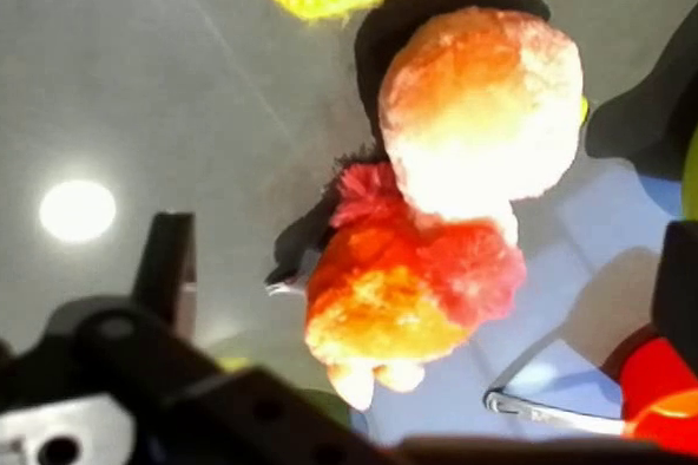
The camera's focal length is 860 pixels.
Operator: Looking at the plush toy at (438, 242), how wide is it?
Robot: approx. 8.2 centimetres
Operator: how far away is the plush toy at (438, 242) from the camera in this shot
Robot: approx. 36.7 centimetres
